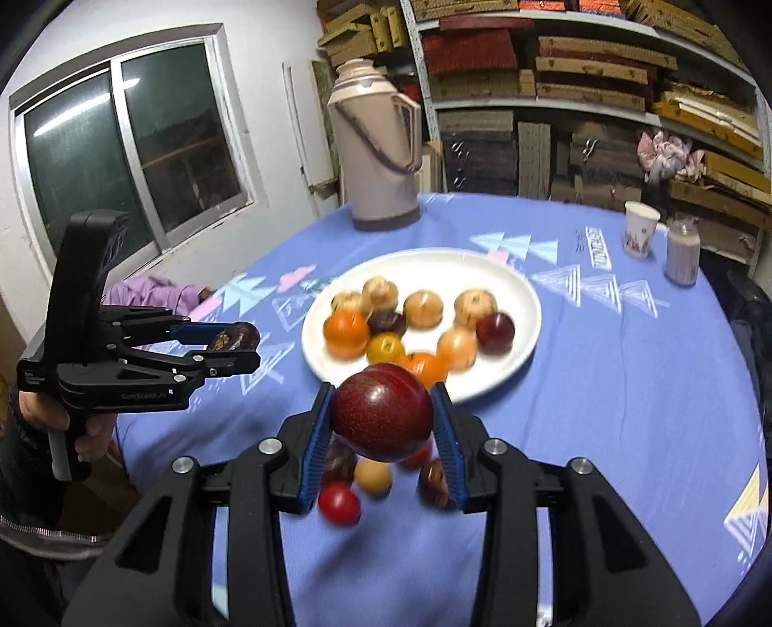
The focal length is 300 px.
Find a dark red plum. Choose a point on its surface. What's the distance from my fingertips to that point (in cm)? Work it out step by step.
Where the fingertips would meet: pixel (383, 399), depth: about 12.9 cm
Dark red plum: pixel (381, 417), depth: about 9.7 cm
Forward = object depth - fingertip depth = 9.7 - 12.9 = -3.2 cm
Right of the fingertips: about -0.1 cm
Down from the fingertips: about -0.2 cm
Total distance = sqrt(forward^2 + right^2 + down^2) = sqrt((-3.2)^2 + (-0.1)^2 + (-0.2)^2) = 3.2 cm
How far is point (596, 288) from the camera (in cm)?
32.9
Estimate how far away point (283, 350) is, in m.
0.349
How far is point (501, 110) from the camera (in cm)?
106.4
